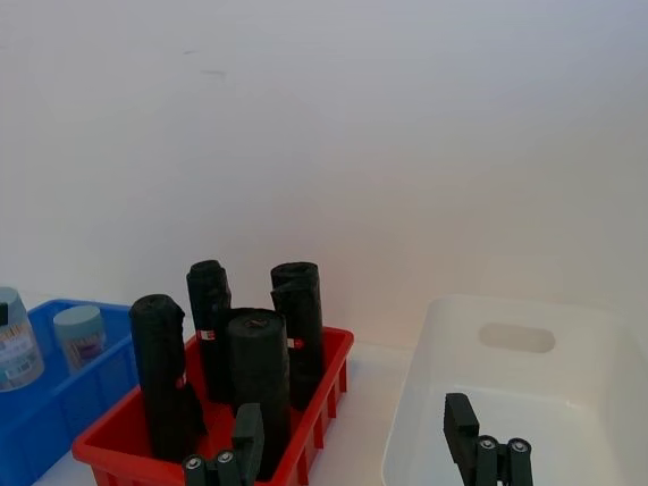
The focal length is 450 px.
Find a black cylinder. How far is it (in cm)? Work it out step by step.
Location: (175, 417)
Edge pixels: (139, 383), (185, 375)
Span in the image = sqrt((185 - 139)**2 + (383 - 375)**2) = 47 px
Actual span ~ 3.8 cm
Distance = focal length * actual span / span in the image = 450 * 3.8 / 47 = 36.4 cm
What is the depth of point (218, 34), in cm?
52.7
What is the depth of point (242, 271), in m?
0.640
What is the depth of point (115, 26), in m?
0.557
